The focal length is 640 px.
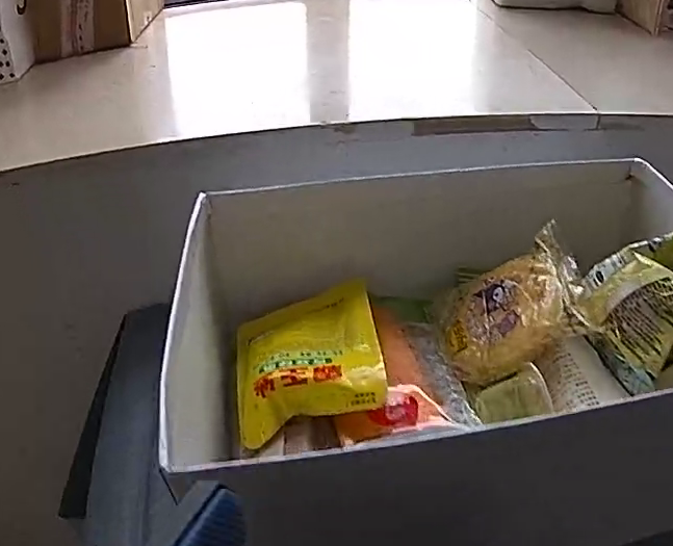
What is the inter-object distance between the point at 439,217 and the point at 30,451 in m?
0.472

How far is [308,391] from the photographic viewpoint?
0.305 m

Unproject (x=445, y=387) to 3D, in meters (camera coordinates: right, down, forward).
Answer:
(0.058, 0.062, 0.340)

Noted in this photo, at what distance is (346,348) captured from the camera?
33.5 centimetres

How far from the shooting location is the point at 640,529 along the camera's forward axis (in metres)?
0.280

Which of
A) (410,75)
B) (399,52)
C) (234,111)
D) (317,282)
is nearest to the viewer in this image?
(317,282)

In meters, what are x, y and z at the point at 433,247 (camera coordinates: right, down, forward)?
(0.062, -0.017, 0.410)

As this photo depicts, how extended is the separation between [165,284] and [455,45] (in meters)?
0.352

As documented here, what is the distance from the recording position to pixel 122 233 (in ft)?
1.515

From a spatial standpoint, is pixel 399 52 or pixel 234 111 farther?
pixel 399 52

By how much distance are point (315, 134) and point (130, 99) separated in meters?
0.195

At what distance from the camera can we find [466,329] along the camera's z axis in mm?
364

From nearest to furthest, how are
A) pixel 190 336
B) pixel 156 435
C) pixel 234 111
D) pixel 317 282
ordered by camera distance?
pixel 190 336 < pixel 156 435 < pixel 317 282 < pixel 234 111

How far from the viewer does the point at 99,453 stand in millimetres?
381

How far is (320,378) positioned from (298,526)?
0.282ft

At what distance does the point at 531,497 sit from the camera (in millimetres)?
243

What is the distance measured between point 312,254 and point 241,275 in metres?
0.048

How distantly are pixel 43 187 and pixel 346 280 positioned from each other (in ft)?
0.780

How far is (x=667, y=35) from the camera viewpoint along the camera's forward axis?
26.23 inches

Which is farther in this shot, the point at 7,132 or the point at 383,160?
the point at 7,132

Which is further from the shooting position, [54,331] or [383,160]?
[54,331]

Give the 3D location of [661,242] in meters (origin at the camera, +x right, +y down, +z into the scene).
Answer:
(0.181, -0.018, 0.326)

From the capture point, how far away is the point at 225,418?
352 mm
